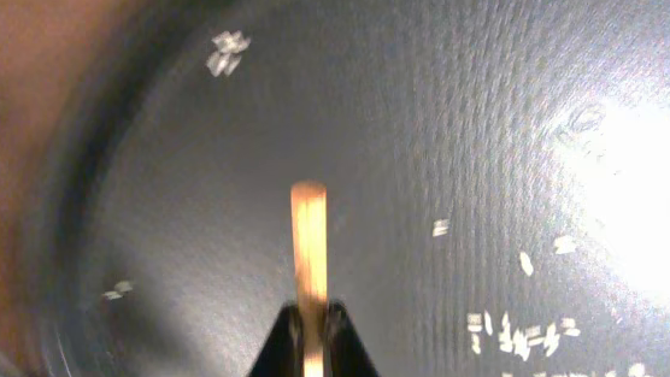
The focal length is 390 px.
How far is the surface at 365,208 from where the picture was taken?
Its depth is about 163 millimeters.
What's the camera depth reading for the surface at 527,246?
170 millimeters, roughly.
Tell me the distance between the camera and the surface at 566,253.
The surface at 566,253 sits about 171 millimeters away.
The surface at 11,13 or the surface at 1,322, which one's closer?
The surface at 11,13 sits closer.
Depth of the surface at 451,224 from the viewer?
Maybe 166 millimeters.
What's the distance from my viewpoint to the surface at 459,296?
Estimated at 178 millimeters.
